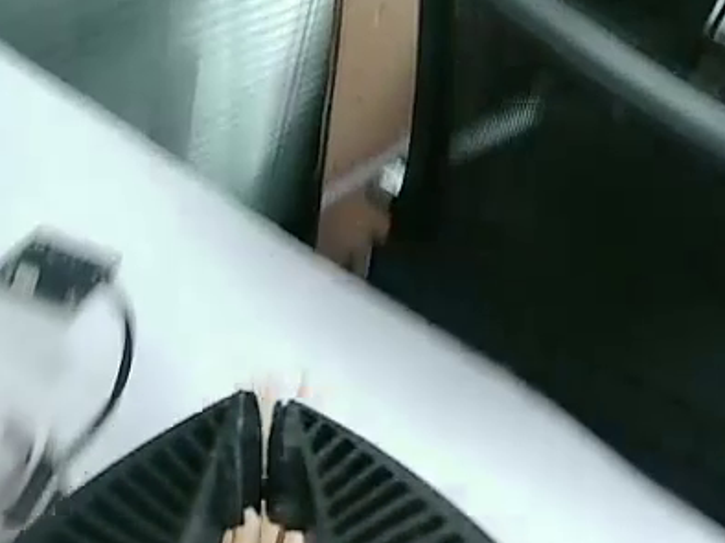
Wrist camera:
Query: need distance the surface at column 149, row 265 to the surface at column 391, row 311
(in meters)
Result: Looks like 0.151 m.
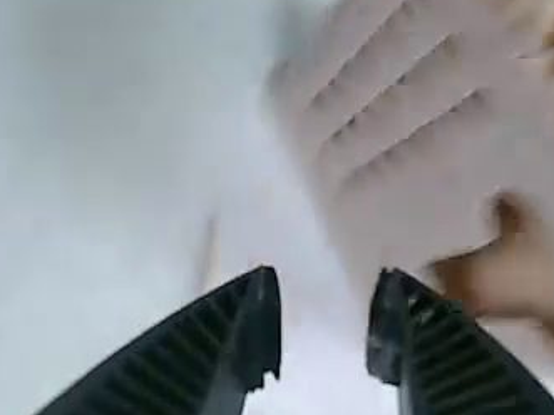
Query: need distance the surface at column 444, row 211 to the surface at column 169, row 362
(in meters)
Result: Looks like 0.144 m.
